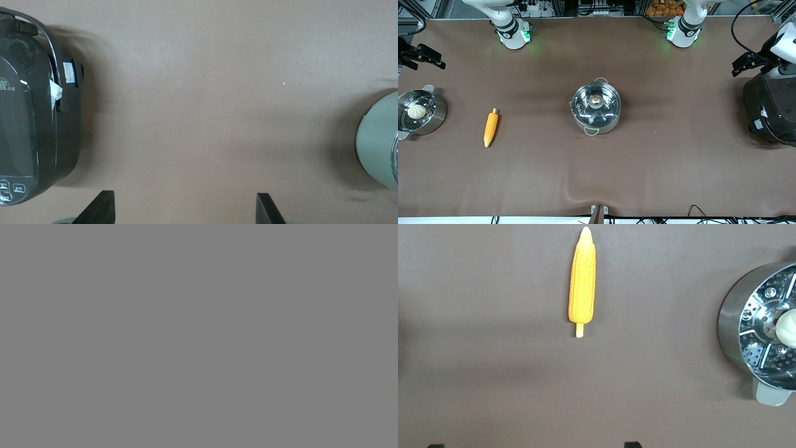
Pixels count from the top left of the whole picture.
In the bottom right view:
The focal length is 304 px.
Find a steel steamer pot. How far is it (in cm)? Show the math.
Pixel: (730, 316)
Edge pixels: (760, 266), (760, 402)
Size in the image = 402 - 266 = 136 px
Actual size: about 26.5 cm
Distance = focal length * actual size / size in the image = 304 * 26.5 / 136 = 59.2 cm
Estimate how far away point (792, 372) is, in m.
0.618
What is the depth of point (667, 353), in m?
0.634
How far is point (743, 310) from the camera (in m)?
0.547
